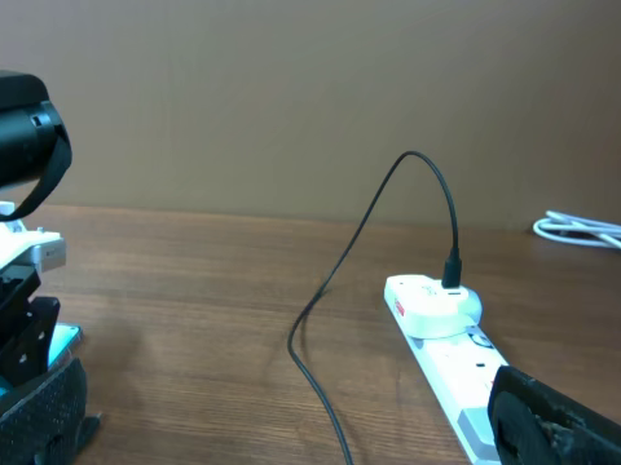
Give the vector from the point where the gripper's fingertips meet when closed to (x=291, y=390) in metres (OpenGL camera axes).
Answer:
(-0.010, -0.091, -0.239)

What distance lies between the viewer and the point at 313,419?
31.0cm

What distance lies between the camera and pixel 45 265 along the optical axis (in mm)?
317

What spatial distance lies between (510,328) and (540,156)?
0.965 feet

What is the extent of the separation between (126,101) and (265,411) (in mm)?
473

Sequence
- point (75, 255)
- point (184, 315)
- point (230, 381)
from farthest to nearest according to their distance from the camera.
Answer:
point (75, 255) → point (184, 315) → point (230, 381)

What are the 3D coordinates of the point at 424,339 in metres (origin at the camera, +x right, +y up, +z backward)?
(0.096, -0.090, -0.358)

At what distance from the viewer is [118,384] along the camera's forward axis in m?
0.326

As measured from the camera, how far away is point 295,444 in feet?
0.951

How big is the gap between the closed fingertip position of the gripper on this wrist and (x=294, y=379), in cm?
26.5

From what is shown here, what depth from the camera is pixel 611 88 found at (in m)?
0.558

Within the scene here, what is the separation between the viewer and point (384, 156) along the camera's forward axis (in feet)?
1.986

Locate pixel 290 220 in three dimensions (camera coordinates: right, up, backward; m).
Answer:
(-0.031, 0.019, -0.636)

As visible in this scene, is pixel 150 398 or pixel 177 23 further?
pixel 177 23

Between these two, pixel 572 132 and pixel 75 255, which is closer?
pixel 75 255

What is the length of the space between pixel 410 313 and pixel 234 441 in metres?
0.171

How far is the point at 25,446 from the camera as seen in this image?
72 millimetres

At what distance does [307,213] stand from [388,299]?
254 mm

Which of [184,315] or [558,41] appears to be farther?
[558,41]

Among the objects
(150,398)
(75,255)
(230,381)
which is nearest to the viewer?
(150,398)

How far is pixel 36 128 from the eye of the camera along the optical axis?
0.811 feet

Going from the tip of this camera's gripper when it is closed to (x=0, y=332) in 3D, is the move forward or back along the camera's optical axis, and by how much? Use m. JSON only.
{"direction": "forward", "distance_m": 0.151}

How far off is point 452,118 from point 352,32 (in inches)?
6.94

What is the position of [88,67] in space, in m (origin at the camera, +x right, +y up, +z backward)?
(-0.305, 0.227, -0.558)

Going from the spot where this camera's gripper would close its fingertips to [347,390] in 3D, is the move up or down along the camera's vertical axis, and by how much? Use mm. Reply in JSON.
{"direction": "down", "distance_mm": 92}

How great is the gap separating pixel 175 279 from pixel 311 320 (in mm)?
166

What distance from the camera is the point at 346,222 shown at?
0.636 metres
